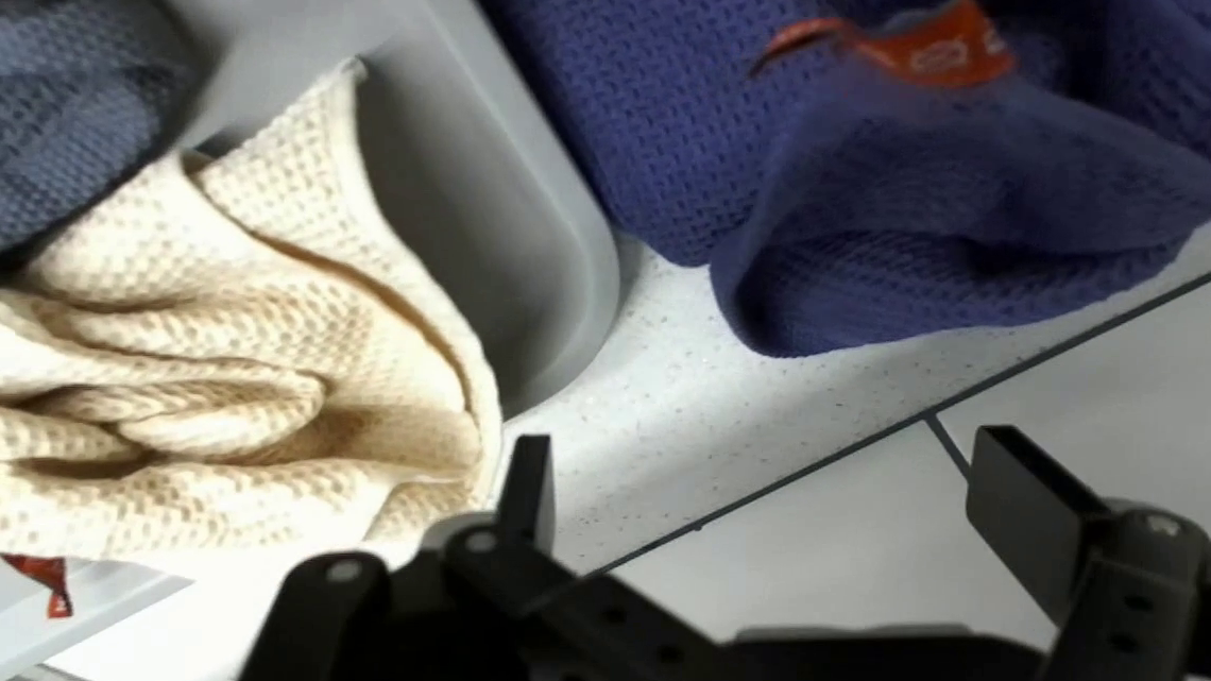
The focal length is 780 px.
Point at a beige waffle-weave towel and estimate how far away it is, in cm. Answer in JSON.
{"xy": [220, 386], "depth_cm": 23.5}
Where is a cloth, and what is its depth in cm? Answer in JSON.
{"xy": [60, 72], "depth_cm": 17.3}
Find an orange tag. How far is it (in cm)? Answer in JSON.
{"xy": [942, 54], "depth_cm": 15.7}
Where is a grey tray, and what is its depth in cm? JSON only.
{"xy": [479, 189], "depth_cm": 22.8}
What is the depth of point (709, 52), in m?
0.195
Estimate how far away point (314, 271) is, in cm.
20.4
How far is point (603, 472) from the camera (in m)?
0.338
